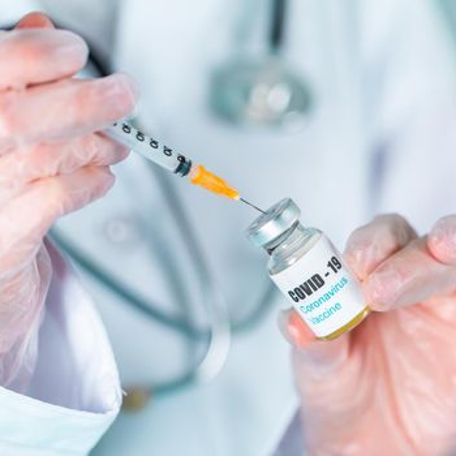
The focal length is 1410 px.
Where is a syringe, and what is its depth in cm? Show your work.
Location: (172, 160)
Opposite edges: (110, 127), (262, 211)
Apparent span = √((262 − 110)² + (211 − 127)²) = 174 px
True span ≈ 6.1 cm
Distance from the camera = focal length × true span / apparent span = 1410 × 6.1 / 174 = 49.4 cm
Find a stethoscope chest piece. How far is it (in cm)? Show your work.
Location: (259, 94)
Opposite edges: (210, 85), (310, 104)
Apparent span = √((310 − 210)² + (104 − 85)²) = 102 px
True span ≈ 4.5 cm
Distance from the camera = focal length × true span / apparent span = 1410 × 4.5 / 102 = 62.2 cm
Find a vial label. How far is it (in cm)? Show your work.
Location: (322, 289)
Opposite edges: (304, 254), (343, 326)
Apparent span = √((343 − 304)² + (326 − 254)²) = 82 px
True span ≈ 2.7 cm
Distance from the camera = focal length × true span / apparent span = 1410 × 2.7 / 82 = 46.4 cm
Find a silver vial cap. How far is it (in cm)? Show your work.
Location: (274, 223)
Opposite edges: (249, 240), (296, 205)
Apparent span = √((296 − 249)² + (240 − 205)²) = 59 px
True span ≈ 2.0 cm
Distance from the camera = focal length × true span / apparent span = 1410 × 2.0 / 59 = 47.8 cm
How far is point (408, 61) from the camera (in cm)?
71.4
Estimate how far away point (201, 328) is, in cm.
59.6
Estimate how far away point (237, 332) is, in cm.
60.7
